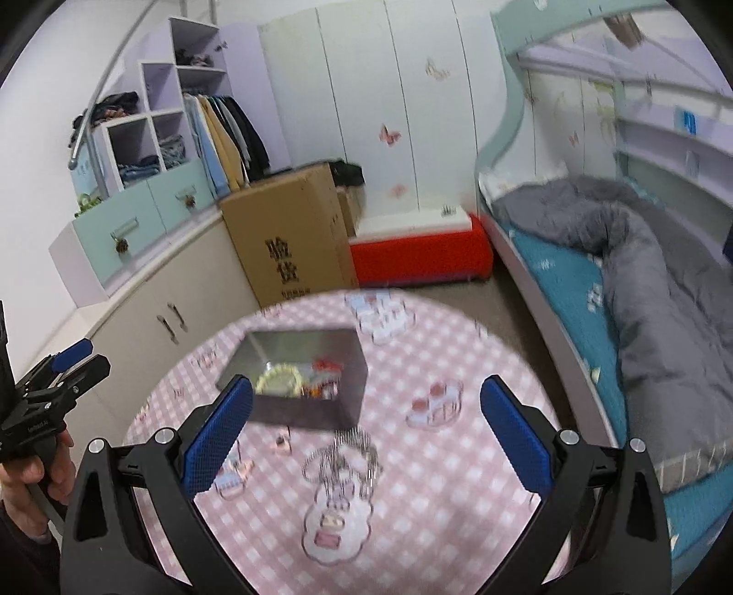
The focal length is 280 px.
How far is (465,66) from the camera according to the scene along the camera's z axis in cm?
112.3

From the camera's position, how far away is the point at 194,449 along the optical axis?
0.199 ft

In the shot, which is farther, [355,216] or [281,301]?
[355,216]

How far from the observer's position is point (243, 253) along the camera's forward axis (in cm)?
118.4

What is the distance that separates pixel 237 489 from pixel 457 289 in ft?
5.037

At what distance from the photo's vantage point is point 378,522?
0.597 feet

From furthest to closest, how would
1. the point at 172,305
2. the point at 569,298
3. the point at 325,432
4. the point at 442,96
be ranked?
the point at 442,96 > the point at 172,305 > the point at 569,298 > the point at 325,432

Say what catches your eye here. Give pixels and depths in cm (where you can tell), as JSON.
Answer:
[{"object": "thin chain", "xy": [341, 458]}, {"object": "small clip", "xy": [282, 442], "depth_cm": 26.3}]

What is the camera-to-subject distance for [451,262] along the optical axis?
1498 mm

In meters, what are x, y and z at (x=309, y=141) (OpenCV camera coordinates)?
(-0.342, -0.949, 1.504)

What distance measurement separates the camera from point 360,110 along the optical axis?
54.05 inches

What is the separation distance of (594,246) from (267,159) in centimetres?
170.9

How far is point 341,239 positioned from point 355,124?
0.739 m

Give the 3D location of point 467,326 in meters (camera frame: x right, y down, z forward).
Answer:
(0.132, 0.036, 0.352)

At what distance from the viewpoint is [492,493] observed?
18.0cm

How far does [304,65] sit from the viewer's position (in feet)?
3.973

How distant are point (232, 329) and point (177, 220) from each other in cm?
82.3

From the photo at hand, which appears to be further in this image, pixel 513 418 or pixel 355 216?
pixel 355 216
